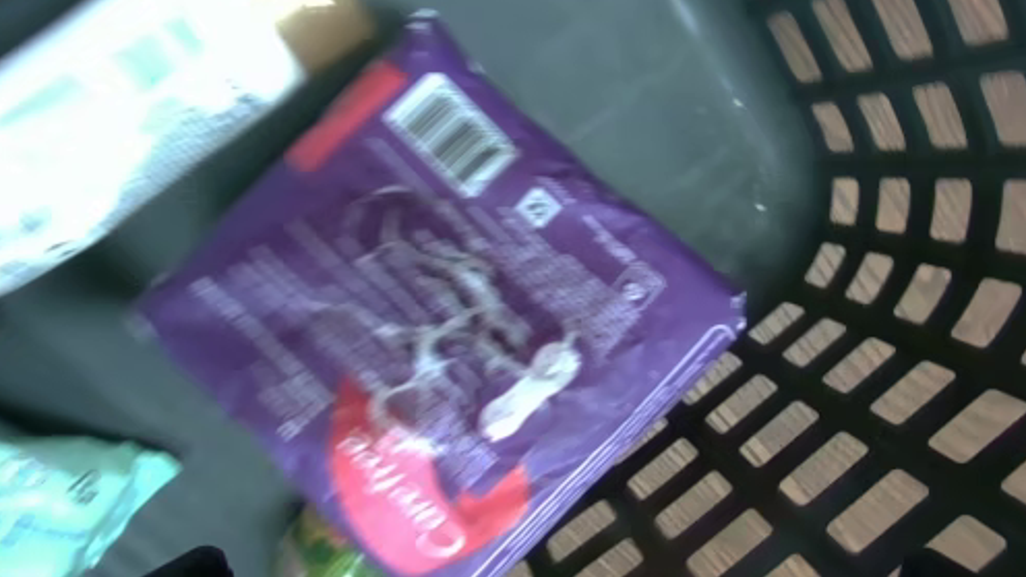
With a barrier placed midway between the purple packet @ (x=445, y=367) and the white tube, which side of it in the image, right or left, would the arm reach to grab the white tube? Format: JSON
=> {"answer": "left"}
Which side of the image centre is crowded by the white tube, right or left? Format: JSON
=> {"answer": "left"}
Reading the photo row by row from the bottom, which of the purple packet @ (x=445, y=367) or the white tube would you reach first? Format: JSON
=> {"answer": "the purple packet"}
